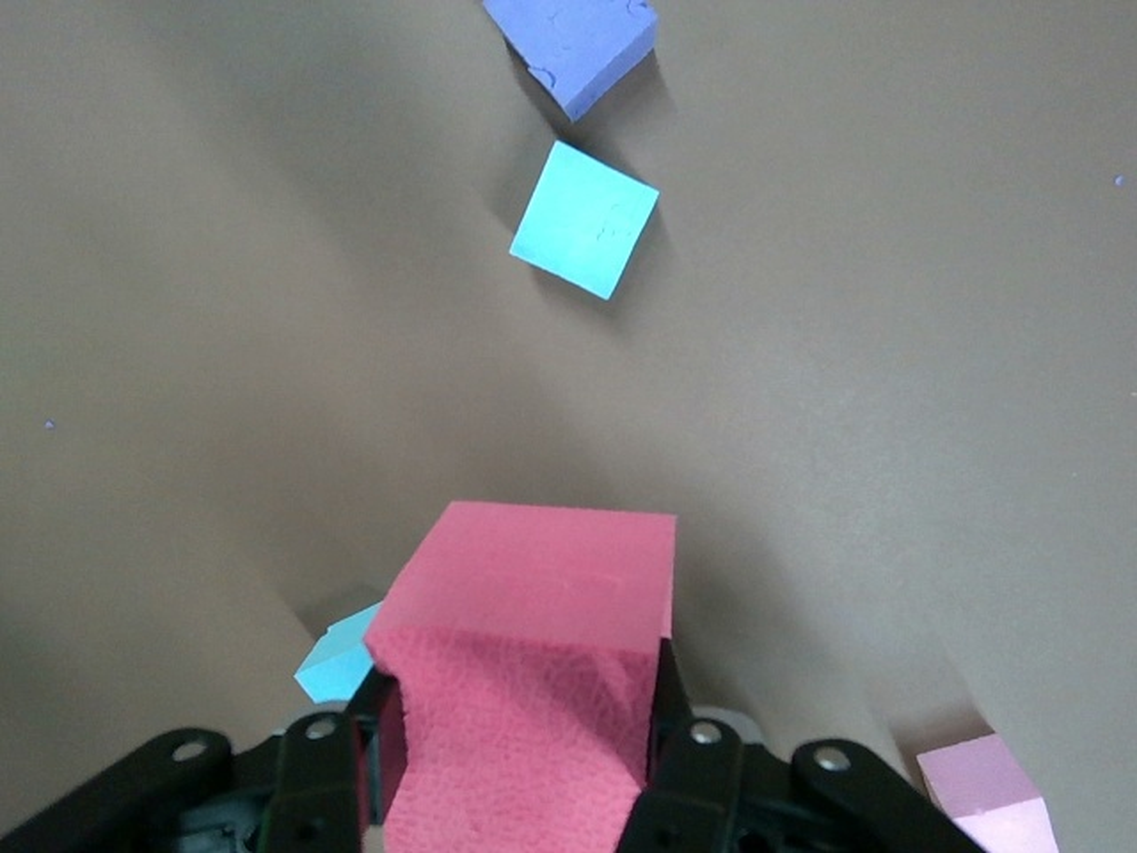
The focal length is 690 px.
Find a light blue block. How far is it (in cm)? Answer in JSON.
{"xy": [587, 214], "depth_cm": 35.4}
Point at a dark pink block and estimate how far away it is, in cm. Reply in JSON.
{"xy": [519, 626], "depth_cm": 12.8}
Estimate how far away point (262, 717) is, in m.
0.544
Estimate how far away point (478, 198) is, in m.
0.412
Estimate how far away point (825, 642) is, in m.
0.487
